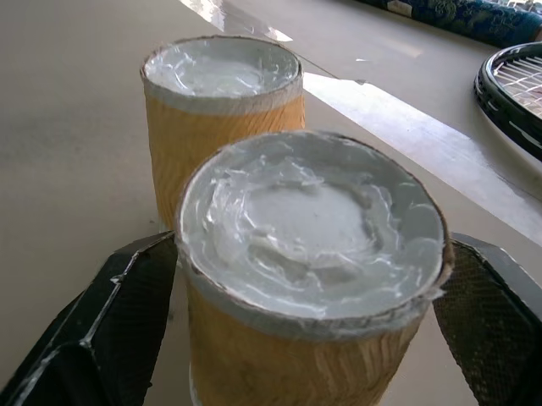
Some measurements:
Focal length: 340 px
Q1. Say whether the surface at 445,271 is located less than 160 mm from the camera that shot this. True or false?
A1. true

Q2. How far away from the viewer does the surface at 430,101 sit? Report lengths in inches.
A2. 10.5 in or so.

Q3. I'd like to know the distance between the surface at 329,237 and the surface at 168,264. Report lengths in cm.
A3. They're about 4.3 cm apart.

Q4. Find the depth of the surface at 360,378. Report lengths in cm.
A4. 6.2 cm.

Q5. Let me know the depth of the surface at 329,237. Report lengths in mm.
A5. That's 70 mm.

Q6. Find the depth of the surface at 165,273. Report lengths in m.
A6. Estimated at 0.085 m.

